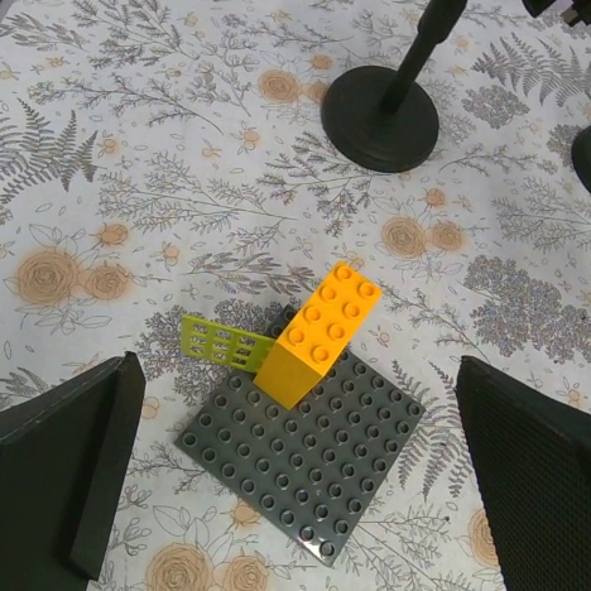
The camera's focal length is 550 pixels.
How much lateral travel brings the tool tip in line with the orange brick? In inches, please.
Answer:
right 0.5
Along the approach vector, what's the offset from the TCP to the dark grey studded plate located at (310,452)? In inches, please.
Answer:
2.8
how far sideways is the dark grey studded plate from the tool tip
In inches, please.
Answer:
right 0.2
